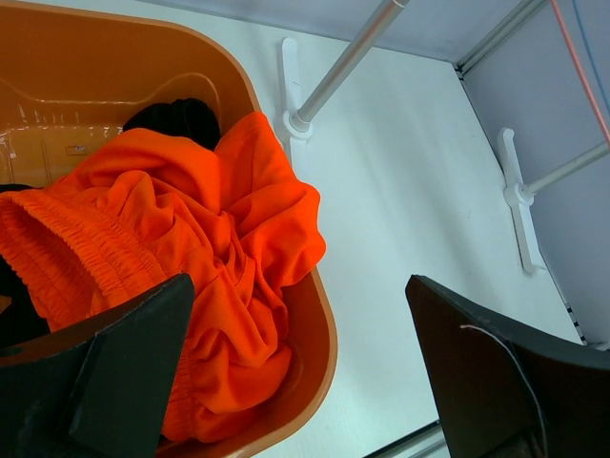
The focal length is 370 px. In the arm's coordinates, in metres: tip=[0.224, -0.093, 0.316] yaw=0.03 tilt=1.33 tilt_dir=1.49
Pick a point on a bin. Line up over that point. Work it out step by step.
Bin: pixel (81, 71)
Spot straight below the gripper: (215, 336)
Offset right in the image ≈ -0.149 m
Offset up in the image ≈ 0.254 m
Image right, in the arm's axes = (cos(yaw), sin(yaw)) = (cos(0.03), sin(0.03)) = (1.000, 0.030)
Image up, in the arm's axes = (-sin(yaw), cos(yaw)) = (-0.030, 1.000)
Move = offset right × image right + offset up × image up = -0.149 × (1.000, 0.030) + 0.254 × (-0.030, 1.000) = (-0.157, 0.250) m
New position = tip + move = (0.224, -0.093) + (-0.157, 0.250) = (0.067, 0.157) m
Distance to move = √((-0.157)² + 0.250²) = 0.295 m
Lined up before moving (within 0.02 m)? 0.295 ≥ 0.02, so no
